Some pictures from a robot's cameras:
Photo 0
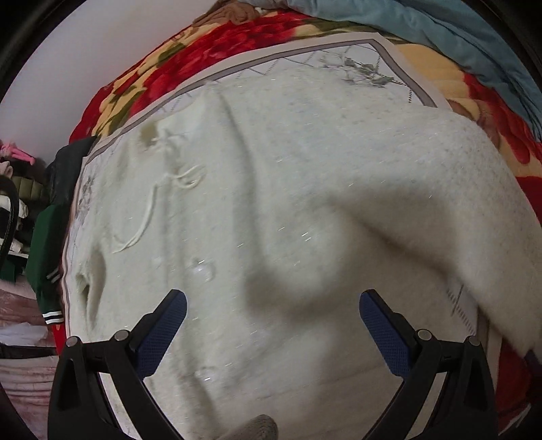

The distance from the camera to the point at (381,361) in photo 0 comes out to 0.134 m.
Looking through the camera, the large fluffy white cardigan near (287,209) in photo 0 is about 0.190 m away.
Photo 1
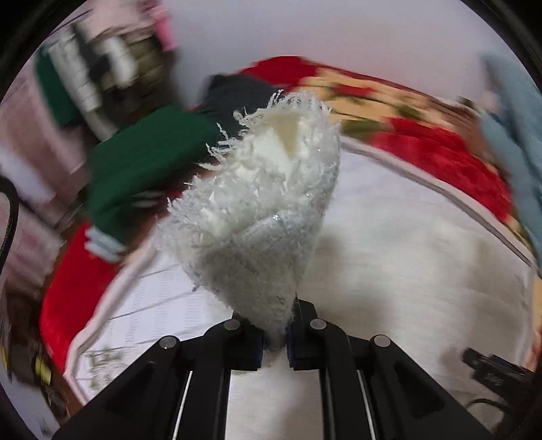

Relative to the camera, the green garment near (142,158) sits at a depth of 0.365 m.
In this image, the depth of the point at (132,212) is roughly 0.323 m.
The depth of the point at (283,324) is 0.082 m.
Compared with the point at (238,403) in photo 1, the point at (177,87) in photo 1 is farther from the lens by 1.091 m.
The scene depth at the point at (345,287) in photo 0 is 0.160 m.
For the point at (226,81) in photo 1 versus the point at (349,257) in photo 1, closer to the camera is the point at (349,257) in photo 1.
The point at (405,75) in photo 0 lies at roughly 0.184 m from the camera.
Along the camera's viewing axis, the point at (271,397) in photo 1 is 0.205 m out.
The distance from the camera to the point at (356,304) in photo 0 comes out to 0.155 m.
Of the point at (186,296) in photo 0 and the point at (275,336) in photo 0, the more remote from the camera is the point at (186,296) in photo 0.
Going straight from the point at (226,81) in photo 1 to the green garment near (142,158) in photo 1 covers 0.362 m.
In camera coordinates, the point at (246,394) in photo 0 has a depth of 0.154 m.
